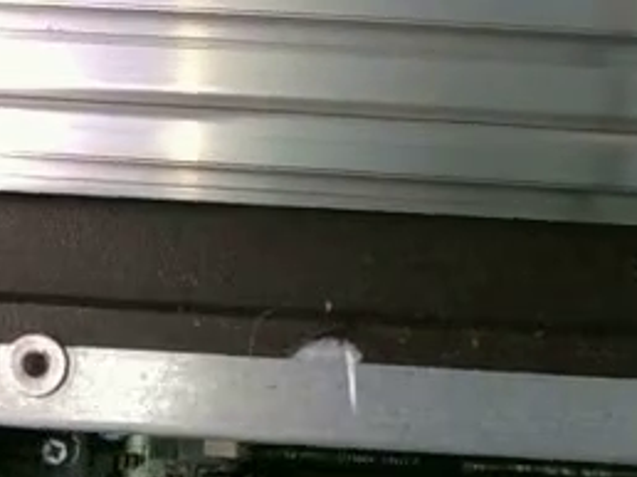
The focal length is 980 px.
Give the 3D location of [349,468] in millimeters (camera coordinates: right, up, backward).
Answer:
(7, -53, -223)

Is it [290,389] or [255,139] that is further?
[255,139]

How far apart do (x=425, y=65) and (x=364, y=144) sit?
1.04 inches

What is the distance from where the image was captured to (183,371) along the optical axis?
78mm

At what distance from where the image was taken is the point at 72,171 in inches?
10.74

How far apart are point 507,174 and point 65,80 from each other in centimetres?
12.1

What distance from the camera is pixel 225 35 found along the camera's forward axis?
0.263 m

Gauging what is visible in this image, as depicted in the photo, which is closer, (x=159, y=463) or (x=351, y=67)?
(x=159, y=463)

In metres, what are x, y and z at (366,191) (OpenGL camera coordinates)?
(0.013, 0.013, -0.265)

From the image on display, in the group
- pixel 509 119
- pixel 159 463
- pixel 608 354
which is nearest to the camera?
pixel 608 354

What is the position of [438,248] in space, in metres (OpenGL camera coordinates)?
(0.009, -0.001, -0.075)

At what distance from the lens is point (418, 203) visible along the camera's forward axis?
0.865 ft

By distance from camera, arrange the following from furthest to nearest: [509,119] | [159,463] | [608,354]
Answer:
[509,119]
[159,463]
[608,354]

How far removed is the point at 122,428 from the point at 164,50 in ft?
0.653

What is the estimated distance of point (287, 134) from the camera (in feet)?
0.869

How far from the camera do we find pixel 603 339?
0.244ft

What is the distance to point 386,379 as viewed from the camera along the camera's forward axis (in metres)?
0.076

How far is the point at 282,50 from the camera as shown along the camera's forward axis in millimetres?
262

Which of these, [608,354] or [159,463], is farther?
[159,463]

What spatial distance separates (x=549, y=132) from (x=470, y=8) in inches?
1.51

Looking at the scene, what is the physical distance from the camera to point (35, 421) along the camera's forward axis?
0.079 meters
